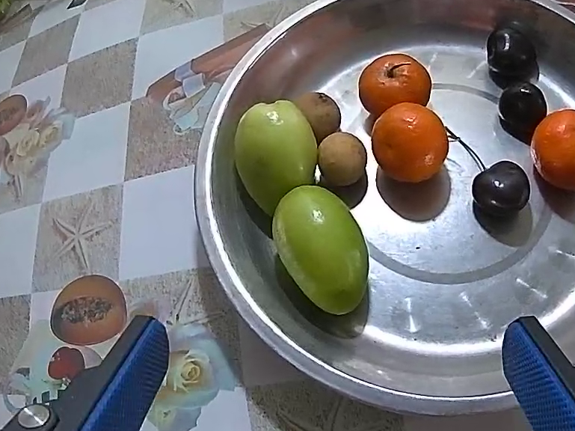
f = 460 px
Right or left: which way would the orange at 410,143 need to move to be horizontally centred in the frame?
Left.
Quick check: is the orange at 410,143 narrow enough for fingers that open to 0.6 in? Reply YES or NO.
NO.
